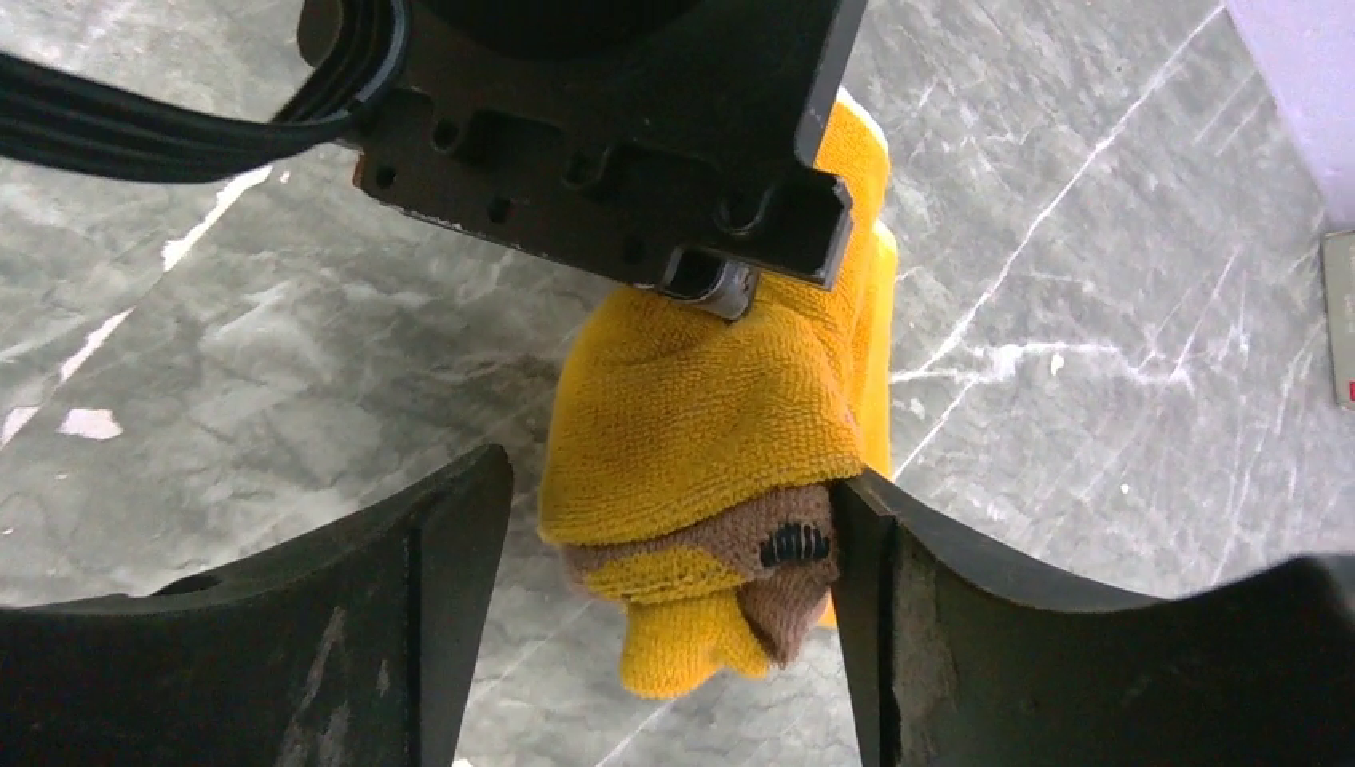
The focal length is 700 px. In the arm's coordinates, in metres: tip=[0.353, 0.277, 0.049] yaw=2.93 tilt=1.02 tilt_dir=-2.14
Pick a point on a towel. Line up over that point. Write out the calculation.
Towel: at (718, 414)
Spot straight below the gripper: (663, 467)
Error right in the picture ~ -0.001 m
Error up in the picture ~ 0.011 m
Picture right, in the arm's axes = (cos(yaw), sin(yaw)) = (cos(2.93), sin(2.93)) = (-0.978, 0.210)
Picture up, in the arm's axes = (-sin(yaw), cos(yaw)) = (-0.210, -0.978)
Move = error right * picture right + error up * picture up = -0.001 * (-0.978, 0.210) + 0.011 * (-0.210, -0.978) = (-0.001, -0.011) m
Target = tip + move = (0.353, 0.277) + (-0.001, -0.011) = (0.352, 0.266) m
Distance to move = sqrt((-0.001)**2 + (-0.011)**2) = 0.011 m
Already lined up (within 0.02 m)? 0.011 < 0.02, so yes
